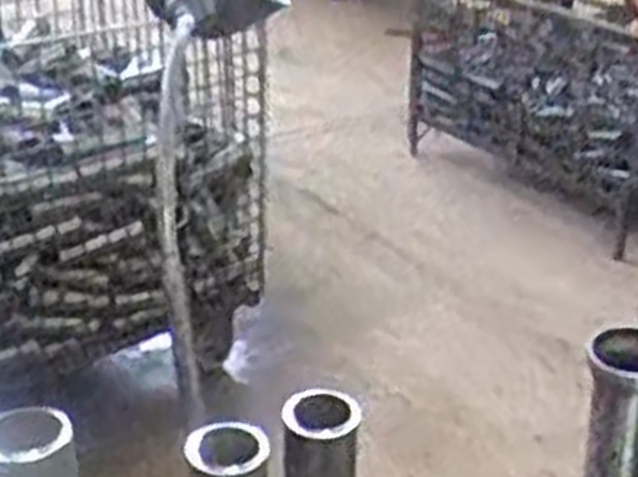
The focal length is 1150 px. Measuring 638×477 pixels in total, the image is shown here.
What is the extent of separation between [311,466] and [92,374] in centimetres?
162.6

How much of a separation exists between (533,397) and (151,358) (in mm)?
792

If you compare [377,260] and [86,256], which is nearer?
[86,256]

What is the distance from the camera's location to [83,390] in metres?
2.257

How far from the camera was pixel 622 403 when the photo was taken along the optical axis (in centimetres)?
77.9

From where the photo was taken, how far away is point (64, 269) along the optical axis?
2145 mm

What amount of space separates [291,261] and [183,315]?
0.649 meters

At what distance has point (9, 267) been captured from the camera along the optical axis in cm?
207.9

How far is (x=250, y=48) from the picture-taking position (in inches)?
87.74

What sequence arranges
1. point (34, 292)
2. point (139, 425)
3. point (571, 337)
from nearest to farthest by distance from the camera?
point (34, 292) < point (139, 425) < point (571, 337)

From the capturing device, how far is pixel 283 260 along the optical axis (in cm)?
295.1

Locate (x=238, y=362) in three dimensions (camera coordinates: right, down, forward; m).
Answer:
(-0.175, 0.271, 2.523)

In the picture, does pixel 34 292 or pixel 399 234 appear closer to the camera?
pixel 34 292

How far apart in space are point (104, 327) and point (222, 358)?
322 mm

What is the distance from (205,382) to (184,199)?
41.7 cm

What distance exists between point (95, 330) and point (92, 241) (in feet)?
0.594

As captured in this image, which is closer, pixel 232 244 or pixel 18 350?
pixel 18 350

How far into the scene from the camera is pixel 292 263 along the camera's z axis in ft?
9.692

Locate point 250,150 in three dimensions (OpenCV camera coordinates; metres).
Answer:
(-0.137, -0.175, 2.322)

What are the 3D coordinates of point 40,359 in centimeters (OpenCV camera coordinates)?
(-52.1, 22.7, 217.4)

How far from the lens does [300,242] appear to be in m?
2.946

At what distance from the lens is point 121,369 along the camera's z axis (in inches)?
90.19

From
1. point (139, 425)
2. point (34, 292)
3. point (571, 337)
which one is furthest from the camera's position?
point (571, 337)
